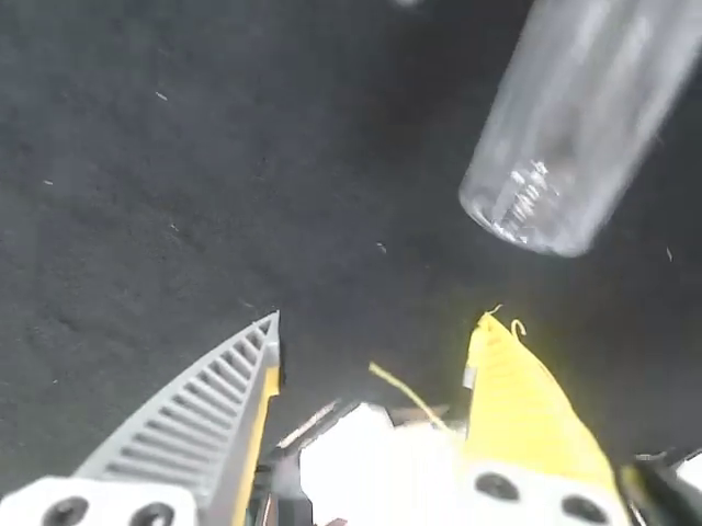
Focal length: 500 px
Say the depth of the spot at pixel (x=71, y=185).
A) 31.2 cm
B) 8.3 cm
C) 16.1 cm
C
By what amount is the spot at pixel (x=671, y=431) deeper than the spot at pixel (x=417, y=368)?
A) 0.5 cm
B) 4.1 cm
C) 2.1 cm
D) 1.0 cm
B
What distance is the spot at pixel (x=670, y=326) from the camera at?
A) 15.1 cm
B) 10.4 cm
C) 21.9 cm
C
